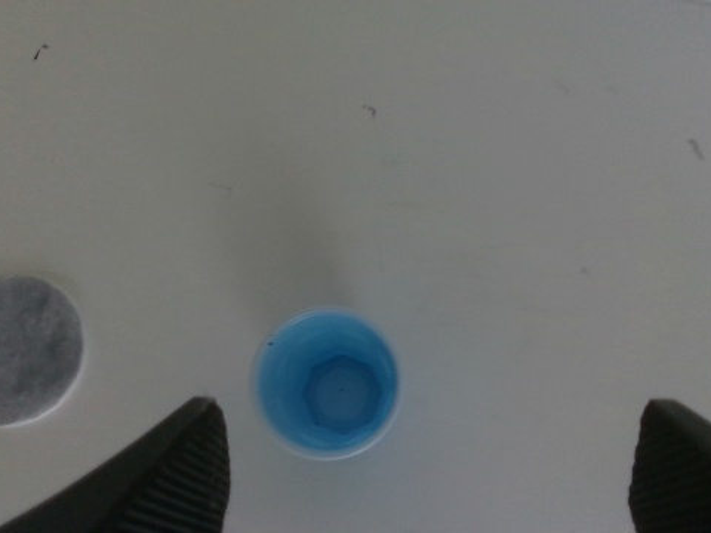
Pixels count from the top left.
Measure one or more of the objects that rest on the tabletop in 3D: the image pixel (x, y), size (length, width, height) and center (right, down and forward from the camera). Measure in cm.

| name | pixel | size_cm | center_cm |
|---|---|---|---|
| blue plastic cup | [326, 382] | [7.4, 7.2, 5.5] | [-1.3, 6.6, 36.8] |

